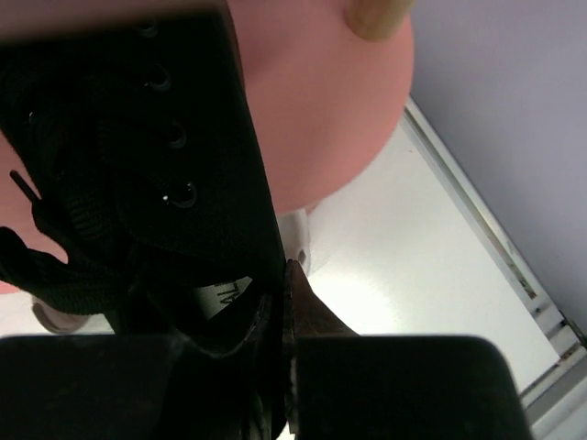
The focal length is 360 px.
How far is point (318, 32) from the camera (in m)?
0.183
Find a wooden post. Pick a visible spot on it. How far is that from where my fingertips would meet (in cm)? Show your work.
Where the fingertips would meet: pixel (282, 269), depth ≈ 14.9 cm
Wooden post: pixel (373, 20), depth ≈ 17.3 cm
Forward = object depth - fingertip depth = 17.3 - 14.9 = 2.4 cm
Right of the fingertips ≈ 4.3 cm
Down from the fingertips ≈ -11.6 cm
Distance = √(forward² + right² + down²) = √(2.4² + 4.3² + (-11.6)²) = 12.6 cm
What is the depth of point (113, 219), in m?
0.097
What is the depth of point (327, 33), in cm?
18.3
